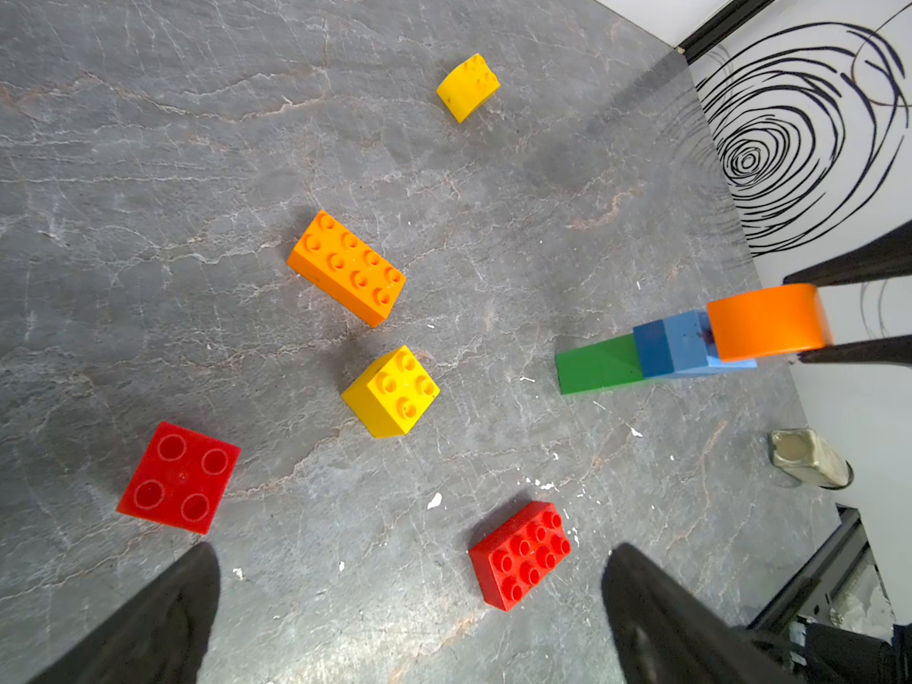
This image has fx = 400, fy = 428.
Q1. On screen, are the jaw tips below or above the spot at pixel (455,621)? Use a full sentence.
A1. The jaw tips appear above the spot at pixel (455,621) in the picture.

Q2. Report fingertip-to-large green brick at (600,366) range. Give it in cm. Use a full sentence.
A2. Measured at the fingertips, my distance to the large green brick at (600,366) is 23.9 centimeters.

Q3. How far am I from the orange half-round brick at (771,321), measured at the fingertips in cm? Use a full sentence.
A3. The distance separating the orange half-round brick at (771,321) from the fingertips is 21.9 centimeters.

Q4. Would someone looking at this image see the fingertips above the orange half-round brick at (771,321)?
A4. No.

